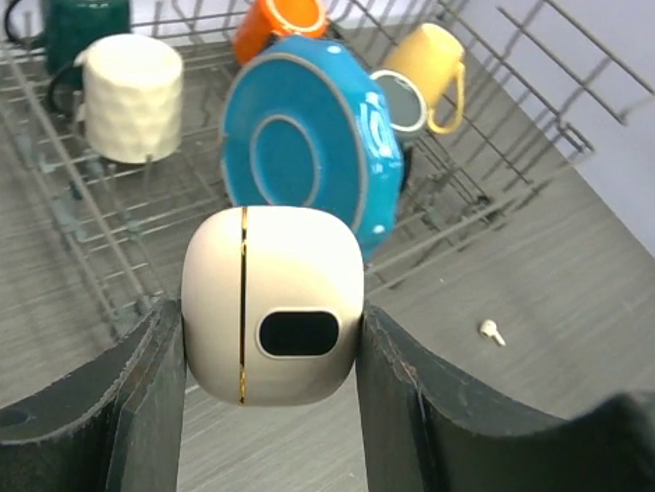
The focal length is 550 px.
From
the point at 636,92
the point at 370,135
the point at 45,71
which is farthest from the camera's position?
the point at 636,92

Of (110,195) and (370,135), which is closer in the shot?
(370,135)

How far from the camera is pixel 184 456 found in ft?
1.378

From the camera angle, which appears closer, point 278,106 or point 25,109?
point 278,106

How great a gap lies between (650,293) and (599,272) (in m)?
0.081

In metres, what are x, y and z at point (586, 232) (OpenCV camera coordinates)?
(0.358, -0.019, 0.786)

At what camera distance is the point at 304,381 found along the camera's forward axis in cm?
13.3

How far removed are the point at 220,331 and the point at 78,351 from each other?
0.358m

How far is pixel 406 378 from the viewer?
3.54 inches

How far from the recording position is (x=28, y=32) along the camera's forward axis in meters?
0.504

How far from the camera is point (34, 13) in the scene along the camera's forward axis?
509 mm

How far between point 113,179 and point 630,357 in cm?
62.5

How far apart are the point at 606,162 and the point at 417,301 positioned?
1.534 ft

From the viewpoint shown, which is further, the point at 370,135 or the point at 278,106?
the point at 278,106

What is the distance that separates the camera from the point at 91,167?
484 millimetres

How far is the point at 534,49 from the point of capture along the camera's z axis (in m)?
0.903

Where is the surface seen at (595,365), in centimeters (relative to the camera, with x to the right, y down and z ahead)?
(30.7, 13.8, 65.0)

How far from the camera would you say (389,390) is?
97mm

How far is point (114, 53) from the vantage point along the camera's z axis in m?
0.451

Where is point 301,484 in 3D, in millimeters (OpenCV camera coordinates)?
(-21, 194, 445)

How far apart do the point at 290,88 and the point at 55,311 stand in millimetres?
265

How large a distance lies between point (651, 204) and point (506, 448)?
917 mm

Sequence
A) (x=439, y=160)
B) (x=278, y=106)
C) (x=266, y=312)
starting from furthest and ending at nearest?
(x=439, y=160) > (x=278, y=106) > (x=266, y=312)
